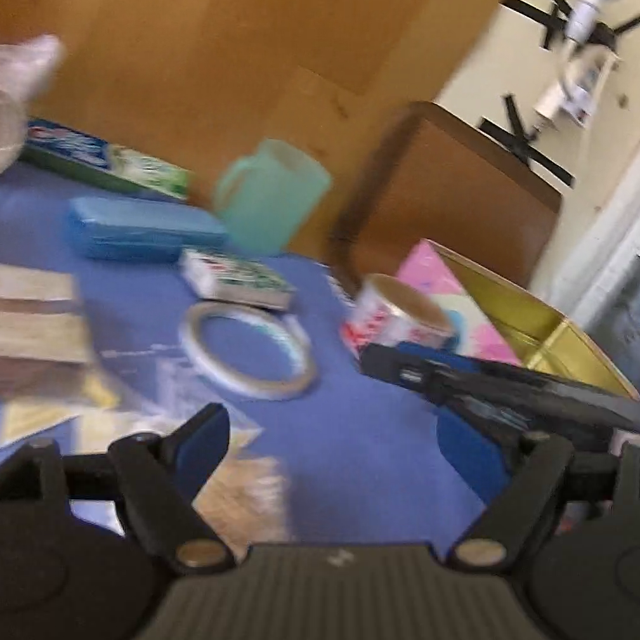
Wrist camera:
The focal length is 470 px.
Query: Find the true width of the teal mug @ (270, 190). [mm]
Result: Around 90mm, I'd say.
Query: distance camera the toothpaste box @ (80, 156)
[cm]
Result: Approximately 36.4cm.
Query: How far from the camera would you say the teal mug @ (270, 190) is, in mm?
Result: Roughly 419mm from the viewpoint.
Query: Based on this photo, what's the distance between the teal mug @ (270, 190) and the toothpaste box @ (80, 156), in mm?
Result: Estimated: 181mm.
